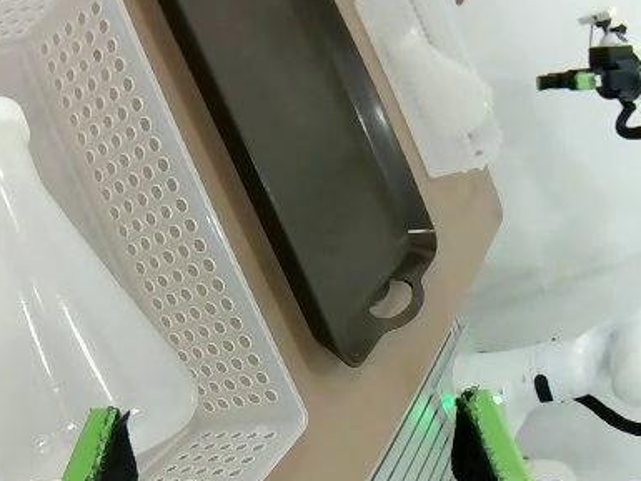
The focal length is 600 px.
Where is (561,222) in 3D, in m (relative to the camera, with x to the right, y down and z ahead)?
(0.741, -0.056, 1.748)

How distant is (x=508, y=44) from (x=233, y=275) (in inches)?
61.94

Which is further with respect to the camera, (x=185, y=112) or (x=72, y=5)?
(x=185, y=112)

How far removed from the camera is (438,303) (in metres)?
0.735

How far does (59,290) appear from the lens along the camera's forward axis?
0.753 ft

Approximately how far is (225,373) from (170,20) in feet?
0.901

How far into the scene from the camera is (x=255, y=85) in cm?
51.3

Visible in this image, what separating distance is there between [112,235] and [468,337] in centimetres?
97.4

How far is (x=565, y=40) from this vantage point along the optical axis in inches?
61.93

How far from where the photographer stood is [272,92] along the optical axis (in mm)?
534

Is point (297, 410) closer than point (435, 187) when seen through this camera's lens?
Yes

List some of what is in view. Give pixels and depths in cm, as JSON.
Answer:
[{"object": "dark brown handled tray", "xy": [287, 117], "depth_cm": 54.4}]

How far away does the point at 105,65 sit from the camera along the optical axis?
0.303 metres

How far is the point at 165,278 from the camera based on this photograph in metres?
0.333

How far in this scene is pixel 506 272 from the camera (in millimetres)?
1870

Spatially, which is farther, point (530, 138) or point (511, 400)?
point (530, 138)

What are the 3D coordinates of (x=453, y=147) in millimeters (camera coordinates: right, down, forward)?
(189, -131, 831)

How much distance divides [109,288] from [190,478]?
0.115 meters
